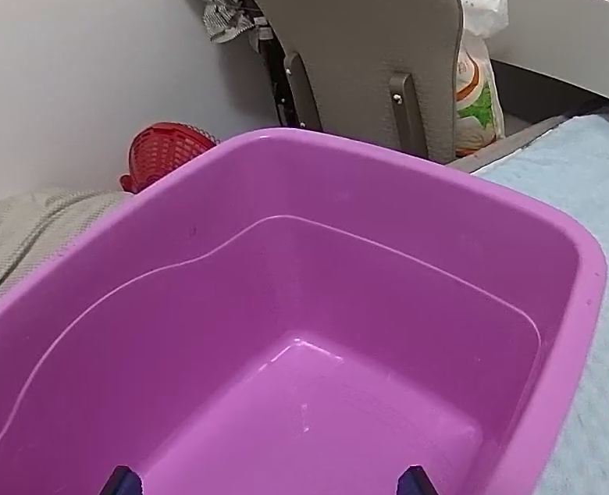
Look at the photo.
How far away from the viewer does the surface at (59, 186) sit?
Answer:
105.6 cm
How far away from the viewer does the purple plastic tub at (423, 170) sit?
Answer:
27.4 cm
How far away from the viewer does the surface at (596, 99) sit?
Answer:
77.5 cm
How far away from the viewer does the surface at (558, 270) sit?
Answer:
22.9 cm
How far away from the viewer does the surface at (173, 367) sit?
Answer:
32.9 cm
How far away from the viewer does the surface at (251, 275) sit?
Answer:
36.7 cm
